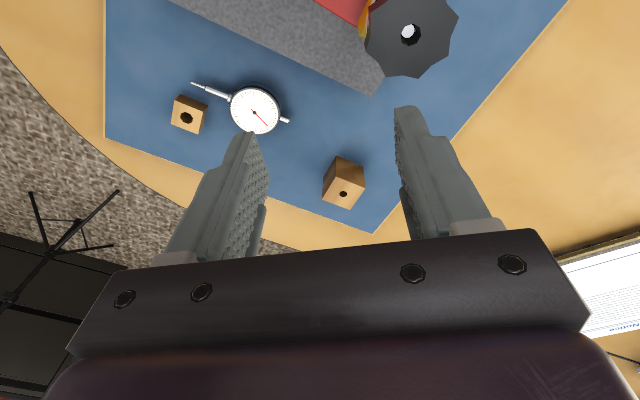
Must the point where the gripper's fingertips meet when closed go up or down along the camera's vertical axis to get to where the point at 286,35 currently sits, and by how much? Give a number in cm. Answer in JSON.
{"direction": "up", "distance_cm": 11.8}

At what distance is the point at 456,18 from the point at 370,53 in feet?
0.128

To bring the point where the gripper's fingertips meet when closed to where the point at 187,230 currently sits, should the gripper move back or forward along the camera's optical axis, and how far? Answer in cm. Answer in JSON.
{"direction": "back", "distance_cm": 5.3}

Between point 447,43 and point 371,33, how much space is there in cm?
3.5

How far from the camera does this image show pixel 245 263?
0.071 meters

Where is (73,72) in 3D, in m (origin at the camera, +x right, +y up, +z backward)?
(-0.280, 0.145, -0.362)

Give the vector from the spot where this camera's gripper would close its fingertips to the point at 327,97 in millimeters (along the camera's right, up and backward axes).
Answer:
(5, 90, -208)

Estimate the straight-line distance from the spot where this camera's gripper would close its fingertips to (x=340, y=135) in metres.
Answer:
0.245

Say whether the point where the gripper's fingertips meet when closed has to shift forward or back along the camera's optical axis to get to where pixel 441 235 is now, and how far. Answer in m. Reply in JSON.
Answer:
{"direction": "back", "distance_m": 0.070}

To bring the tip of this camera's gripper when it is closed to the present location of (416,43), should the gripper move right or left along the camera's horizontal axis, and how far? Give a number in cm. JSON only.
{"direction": "right", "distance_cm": 4.1}

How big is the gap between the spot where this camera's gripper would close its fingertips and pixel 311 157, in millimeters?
263

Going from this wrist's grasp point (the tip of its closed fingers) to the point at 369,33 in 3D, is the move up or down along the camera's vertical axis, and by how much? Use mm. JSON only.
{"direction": "up", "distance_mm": 52}

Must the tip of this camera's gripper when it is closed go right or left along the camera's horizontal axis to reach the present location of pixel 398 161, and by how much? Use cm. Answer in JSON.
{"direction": "right", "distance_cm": 3.1}

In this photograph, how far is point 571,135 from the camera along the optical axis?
38.6 cm

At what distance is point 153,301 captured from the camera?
0.067 metres

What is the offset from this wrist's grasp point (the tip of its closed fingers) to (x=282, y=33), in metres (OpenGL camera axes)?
(-0.036, 0.119, -0.126)

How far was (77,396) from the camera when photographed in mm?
54

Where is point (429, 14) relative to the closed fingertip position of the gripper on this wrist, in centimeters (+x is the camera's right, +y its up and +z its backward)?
(4.5, 5.5, 1.2)

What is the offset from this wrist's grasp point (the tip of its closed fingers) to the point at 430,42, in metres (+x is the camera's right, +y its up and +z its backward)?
(0.047, 0.047, 0.005)

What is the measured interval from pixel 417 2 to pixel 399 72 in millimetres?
30
